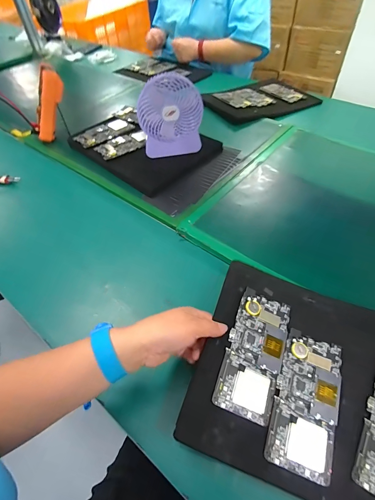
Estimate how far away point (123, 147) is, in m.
0.72
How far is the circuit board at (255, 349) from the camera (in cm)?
36.6
